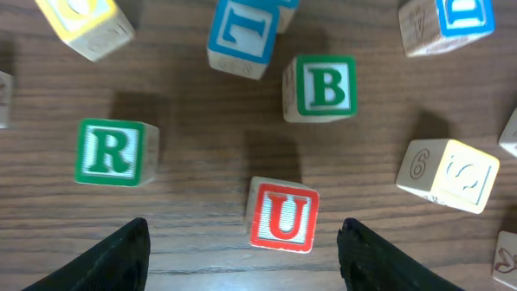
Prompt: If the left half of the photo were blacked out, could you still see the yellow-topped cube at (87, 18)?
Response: No.

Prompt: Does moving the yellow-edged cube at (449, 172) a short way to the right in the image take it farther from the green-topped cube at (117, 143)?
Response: Yes.

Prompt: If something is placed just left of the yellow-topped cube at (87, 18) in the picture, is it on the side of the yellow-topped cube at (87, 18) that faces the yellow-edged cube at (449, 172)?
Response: No.

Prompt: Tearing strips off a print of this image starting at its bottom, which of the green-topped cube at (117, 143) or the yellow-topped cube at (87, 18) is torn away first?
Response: The green-topped cube.

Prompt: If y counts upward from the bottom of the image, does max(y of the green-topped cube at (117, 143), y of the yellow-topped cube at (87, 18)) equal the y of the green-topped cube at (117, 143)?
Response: No.

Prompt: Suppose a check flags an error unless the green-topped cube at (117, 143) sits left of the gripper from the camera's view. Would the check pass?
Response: Yes.

